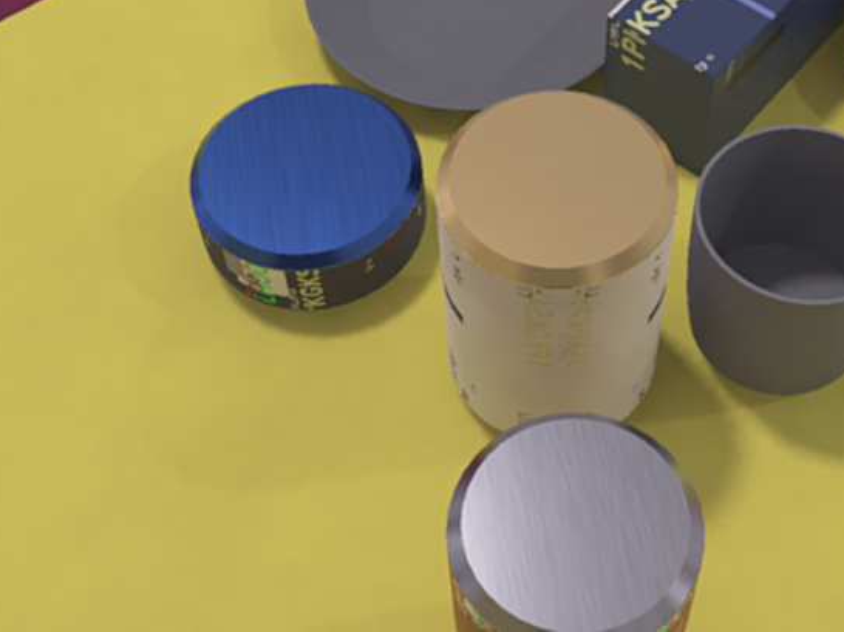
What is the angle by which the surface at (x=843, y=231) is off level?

86°.

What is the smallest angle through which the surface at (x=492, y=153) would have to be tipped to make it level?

0°.

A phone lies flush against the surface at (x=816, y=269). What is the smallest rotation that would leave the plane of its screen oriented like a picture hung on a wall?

90°.

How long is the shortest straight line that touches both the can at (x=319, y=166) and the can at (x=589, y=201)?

3 cm.

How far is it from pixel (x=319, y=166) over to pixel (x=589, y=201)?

14 cm.

